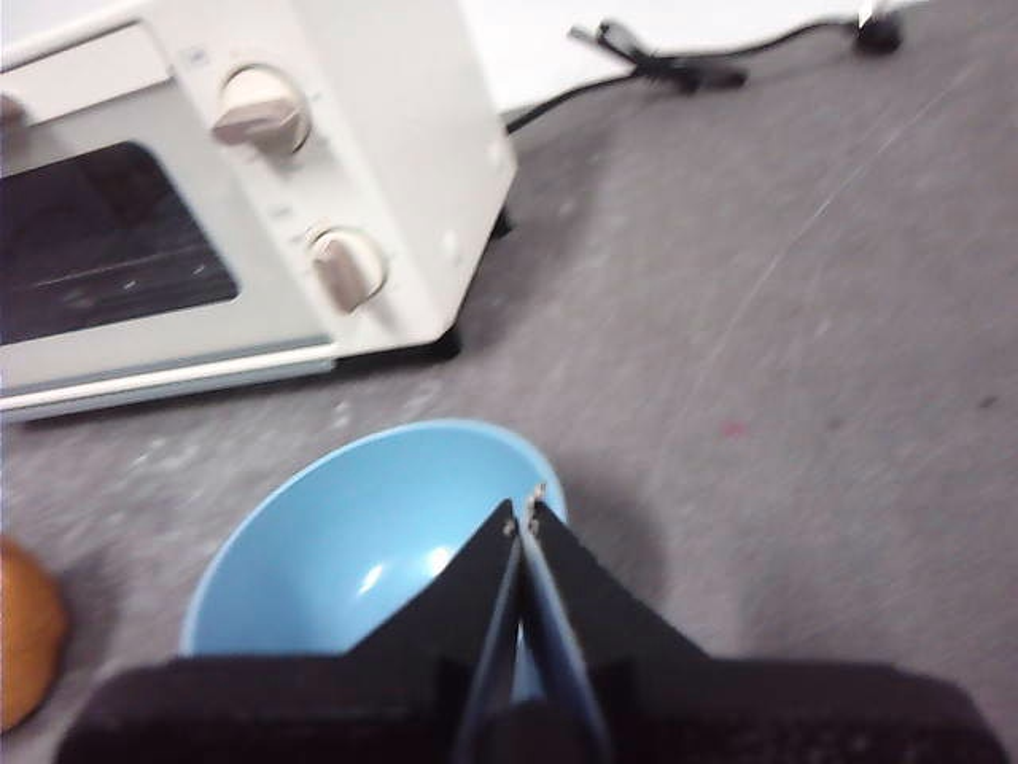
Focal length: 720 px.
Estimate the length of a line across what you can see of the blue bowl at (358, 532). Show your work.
Real size ≈ 12.1 cm
Edges: (181, 645), (524, 440)
Size in the image = √((524 − 181)² + (645 − 440)²) = 400 px
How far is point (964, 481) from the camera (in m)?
0.24
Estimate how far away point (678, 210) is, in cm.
45.9
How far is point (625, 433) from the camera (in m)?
0.31
